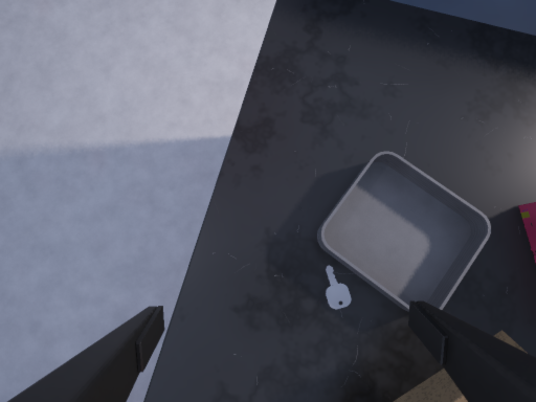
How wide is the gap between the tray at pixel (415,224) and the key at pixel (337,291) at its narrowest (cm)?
0.9
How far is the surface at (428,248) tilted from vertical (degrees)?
90
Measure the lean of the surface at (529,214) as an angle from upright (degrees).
29
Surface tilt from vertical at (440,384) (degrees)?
0
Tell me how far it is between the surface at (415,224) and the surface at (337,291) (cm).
10.2
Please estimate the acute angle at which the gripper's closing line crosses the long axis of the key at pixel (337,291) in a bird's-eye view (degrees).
74
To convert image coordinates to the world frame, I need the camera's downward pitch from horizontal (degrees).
80
